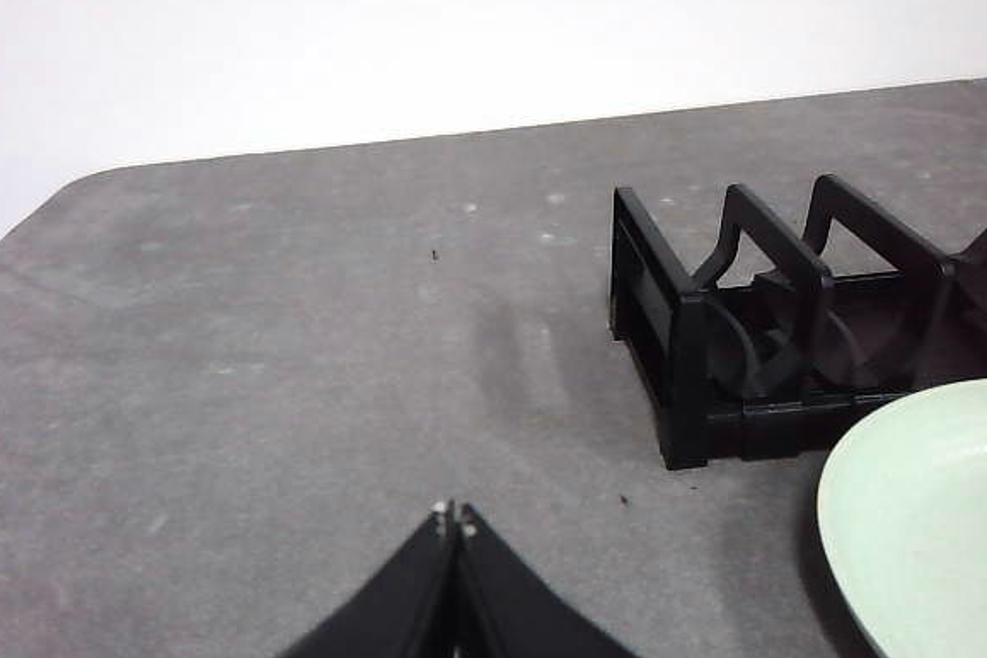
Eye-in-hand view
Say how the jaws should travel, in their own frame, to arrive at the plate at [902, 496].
16.6 cm to the right, then 7.3 cm down, then 15.1 cm forward

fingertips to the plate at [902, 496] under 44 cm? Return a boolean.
true

